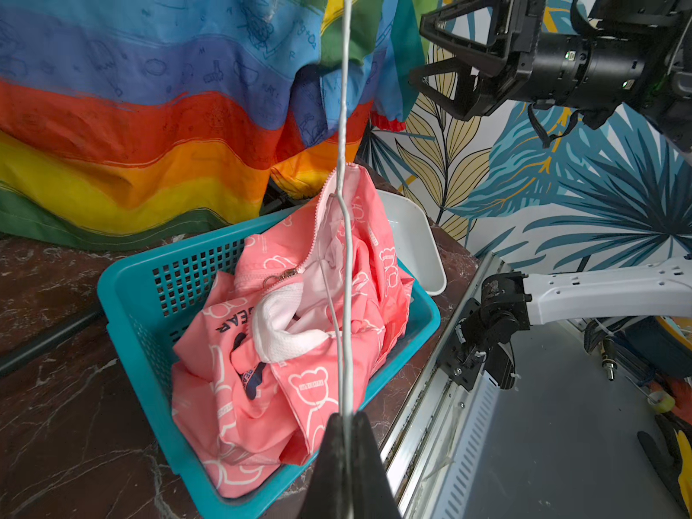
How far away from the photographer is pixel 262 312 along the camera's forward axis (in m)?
0.237

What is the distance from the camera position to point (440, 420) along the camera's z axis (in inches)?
17.66

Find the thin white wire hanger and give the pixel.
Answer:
[348, 241]

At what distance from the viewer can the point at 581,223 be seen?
64.7cm

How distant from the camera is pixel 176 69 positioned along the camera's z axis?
0.269m

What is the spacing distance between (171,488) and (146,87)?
1.190ft

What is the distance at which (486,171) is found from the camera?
2.345 ft

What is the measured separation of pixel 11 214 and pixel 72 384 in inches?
7.87

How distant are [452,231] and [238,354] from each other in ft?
2.423

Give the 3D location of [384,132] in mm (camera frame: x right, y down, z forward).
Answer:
(110, -341, 829)

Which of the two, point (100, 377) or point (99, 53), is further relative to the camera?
point (100, 377)

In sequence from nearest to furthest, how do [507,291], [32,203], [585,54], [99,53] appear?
[99,53] < [585,54] < [32,203] < [507,291]

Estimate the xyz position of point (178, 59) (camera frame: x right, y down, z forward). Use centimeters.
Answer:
(-15.2, -17.1, 26.4)

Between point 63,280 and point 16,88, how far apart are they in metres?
0.219

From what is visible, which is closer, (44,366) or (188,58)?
(188,58)

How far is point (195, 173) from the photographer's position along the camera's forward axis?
384 millimetres

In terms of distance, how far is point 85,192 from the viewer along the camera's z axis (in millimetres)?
318

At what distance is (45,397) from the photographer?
0.301 metres
